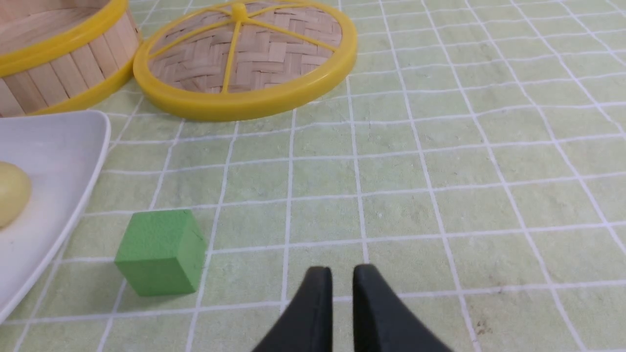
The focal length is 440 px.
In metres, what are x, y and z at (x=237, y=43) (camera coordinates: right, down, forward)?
(-0.079, -0.131, 0.416)

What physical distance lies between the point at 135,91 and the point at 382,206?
0.926 ft

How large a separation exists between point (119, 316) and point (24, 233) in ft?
0.339

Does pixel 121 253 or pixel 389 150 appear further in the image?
pixel 389 150

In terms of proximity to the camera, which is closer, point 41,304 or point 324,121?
point 41,304

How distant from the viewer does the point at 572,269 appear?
0.247 metres

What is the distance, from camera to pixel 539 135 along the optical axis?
0.332 meters

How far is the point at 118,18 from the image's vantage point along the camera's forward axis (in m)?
0.430

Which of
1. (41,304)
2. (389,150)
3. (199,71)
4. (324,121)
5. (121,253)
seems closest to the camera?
(121,253)

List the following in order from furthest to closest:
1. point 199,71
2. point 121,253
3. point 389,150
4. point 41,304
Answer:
point 199,71 → point 389,150 → point 41,304 → point 121,253

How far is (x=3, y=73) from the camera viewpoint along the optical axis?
361 millimetres

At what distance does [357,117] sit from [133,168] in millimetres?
183

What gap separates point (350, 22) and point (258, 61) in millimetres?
124

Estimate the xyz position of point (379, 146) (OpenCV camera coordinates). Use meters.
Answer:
(0.044, -0.029, 0.340)

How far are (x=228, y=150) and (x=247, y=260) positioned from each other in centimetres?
11.2

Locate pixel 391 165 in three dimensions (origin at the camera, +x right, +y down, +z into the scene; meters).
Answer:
(0.051, -0.014, 0.323)

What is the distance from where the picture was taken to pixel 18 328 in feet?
0.818

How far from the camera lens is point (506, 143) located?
330mm

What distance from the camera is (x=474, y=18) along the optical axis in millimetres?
485

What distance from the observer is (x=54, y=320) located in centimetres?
25.1

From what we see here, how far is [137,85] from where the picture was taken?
442 mm

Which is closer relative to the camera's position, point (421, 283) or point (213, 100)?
point (421, 283)

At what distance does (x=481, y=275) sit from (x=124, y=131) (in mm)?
307
